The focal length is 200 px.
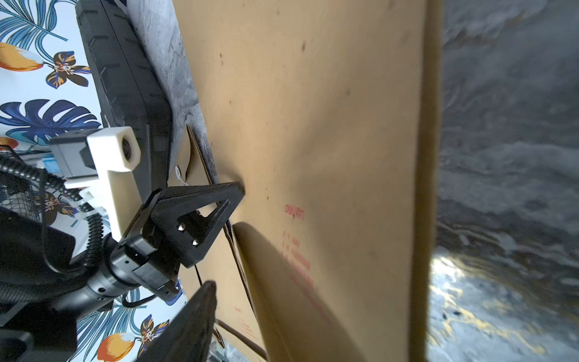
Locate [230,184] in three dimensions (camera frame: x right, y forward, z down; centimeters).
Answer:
(-5.1, 20.6, 0.7)

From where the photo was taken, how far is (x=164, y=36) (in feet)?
0.967

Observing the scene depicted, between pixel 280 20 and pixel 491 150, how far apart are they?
0.118 metres

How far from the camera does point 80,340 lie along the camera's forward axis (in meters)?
0.591

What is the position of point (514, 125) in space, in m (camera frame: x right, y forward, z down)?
(0.082, 0.071, -0.017)

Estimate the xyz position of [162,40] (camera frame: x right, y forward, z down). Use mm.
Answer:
(-178, 305, -192)

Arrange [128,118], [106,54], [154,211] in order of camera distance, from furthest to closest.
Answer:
[106,54] > [128,118] > [154,211]

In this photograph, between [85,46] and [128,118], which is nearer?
[128,118]

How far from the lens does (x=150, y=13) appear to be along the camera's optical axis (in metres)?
0.314

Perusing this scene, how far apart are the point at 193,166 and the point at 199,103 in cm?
9.8

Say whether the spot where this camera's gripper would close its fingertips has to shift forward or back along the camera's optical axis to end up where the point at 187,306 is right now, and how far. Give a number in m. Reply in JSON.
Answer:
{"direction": "back", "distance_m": 0.018}

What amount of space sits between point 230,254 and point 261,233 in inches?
4.06

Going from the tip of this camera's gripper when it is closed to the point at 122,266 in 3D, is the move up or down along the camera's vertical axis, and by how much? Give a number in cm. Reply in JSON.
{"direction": "down", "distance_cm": 2.1}

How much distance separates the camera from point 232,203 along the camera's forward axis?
0.207 metres

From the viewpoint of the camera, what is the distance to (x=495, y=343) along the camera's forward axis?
0.290 ft

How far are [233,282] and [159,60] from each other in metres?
0.356

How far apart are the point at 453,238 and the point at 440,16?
0.086 metres

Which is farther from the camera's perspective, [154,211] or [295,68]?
[154,211]

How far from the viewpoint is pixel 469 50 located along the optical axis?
7.4 cm

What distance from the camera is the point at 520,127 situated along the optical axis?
7.0cm

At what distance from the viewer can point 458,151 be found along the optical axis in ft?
0.272

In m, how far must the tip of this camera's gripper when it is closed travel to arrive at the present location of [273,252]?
0.104

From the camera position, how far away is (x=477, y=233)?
0.084 metres

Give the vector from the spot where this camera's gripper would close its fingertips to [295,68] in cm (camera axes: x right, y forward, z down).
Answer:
(0.8, 2.3, -11.0)

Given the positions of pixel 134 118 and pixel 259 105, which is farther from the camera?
pixel 134 118

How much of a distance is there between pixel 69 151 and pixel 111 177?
35 millimetres

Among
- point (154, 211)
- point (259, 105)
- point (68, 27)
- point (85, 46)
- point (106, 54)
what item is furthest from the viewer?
point (68, 27)
